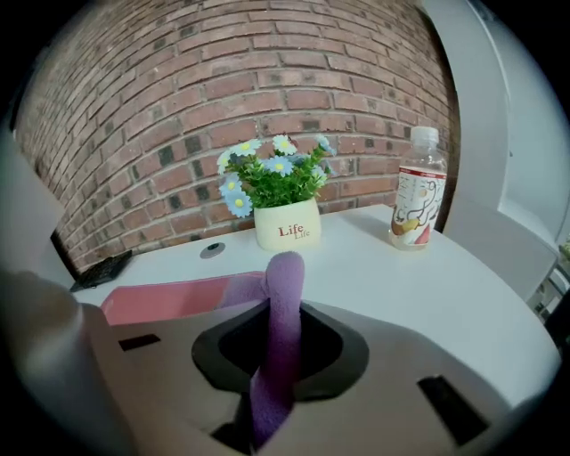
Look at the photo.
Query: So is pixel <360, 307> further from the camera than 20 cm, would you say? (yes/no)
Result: no
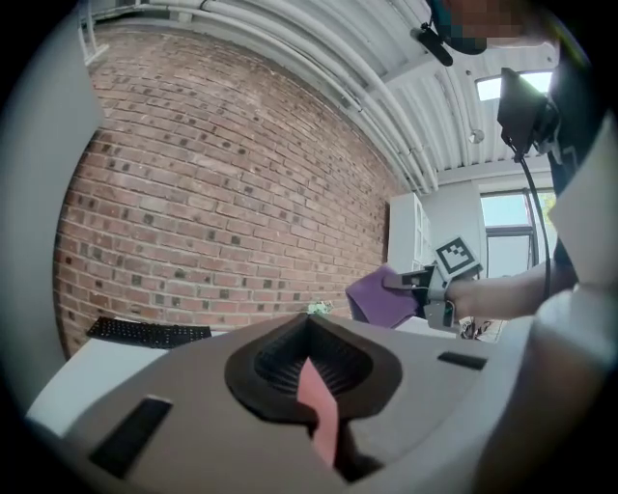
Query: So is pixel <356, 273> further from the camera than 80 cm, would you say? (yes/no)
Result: yes
